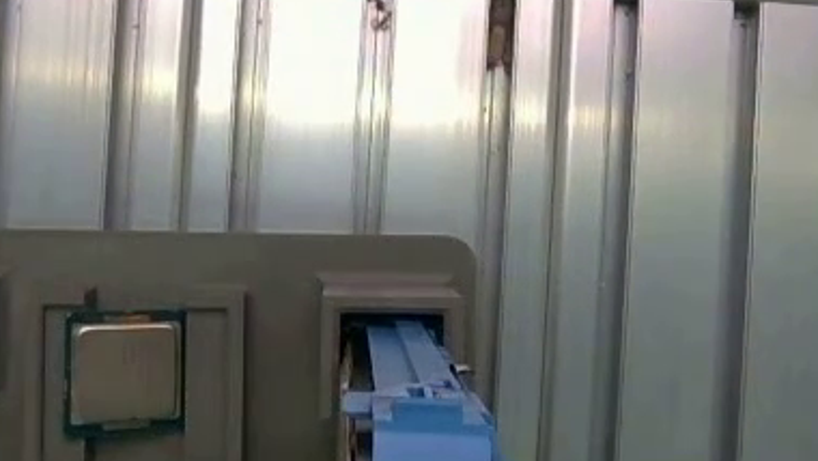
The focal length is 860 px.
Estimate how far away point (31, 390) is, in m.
0.256
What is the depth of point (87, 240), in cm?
26.4
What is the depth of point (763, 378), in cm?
27.7
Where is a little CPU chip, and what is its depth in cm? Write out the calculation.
Pixel: (121, 356)
Edges: (67, 374), (181, 374)
Span in the image = 181 - 67 = 114 px
Physical span ~ 3.3 cm
Depth = focal length * physical span / span in the image = 860 * 3.3 / 114 = 24.9 cm
